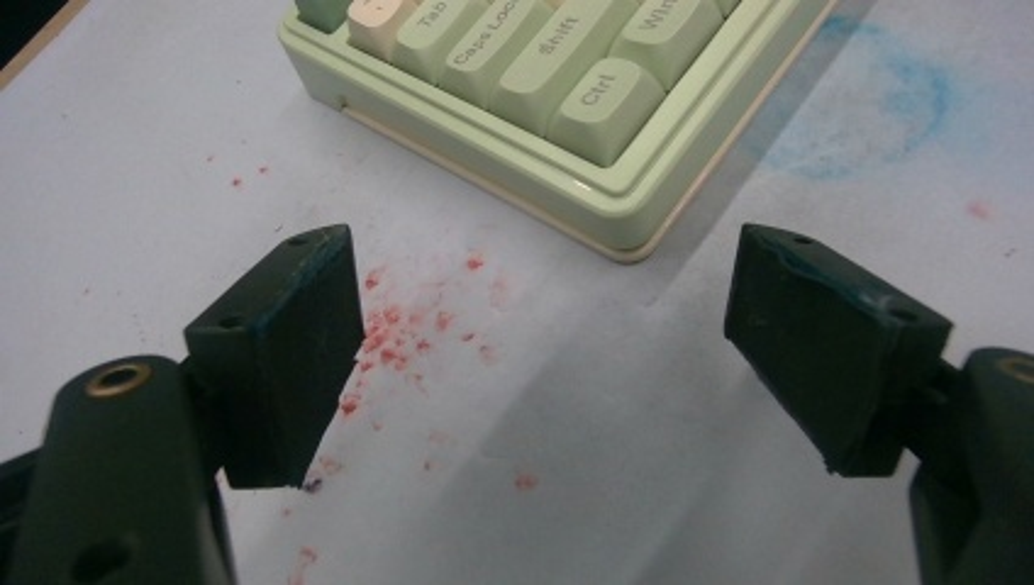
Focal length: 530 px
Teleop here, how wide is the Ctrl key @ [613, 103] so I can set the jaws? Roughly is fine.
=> About 2 centimetres.
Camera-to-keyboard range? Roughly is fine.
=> About 12 centimetres.
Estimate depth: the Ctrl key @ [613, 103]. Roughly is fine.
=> About 11 centimetres.
